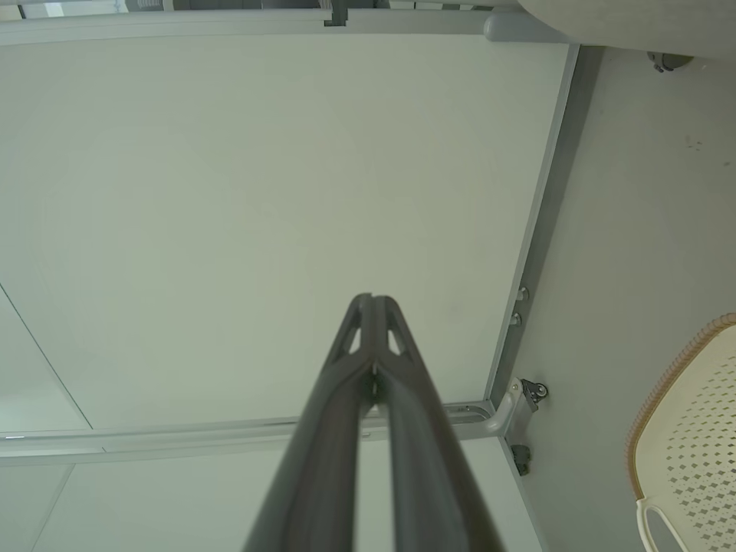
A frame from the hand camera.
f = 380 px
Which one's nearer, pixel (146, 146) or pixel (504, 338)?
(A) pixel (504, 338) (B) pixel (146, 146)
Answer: B
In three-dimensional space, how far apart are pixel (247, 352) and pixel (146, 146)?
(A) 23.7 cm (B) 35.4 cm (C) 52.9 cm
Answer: C
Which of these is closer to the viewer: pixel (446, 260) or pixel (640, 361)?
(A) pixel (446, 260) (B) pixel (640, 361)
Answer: B
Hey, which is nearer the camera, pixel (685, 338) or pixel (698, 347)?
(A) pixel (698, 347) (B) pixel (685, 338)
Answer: A
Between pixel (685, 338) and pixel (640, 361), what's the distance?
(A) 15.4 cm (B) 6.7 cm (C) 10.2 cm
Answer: C
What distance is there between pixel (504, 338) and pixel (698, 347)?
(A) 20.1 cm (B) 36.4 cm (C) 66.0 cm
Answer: C
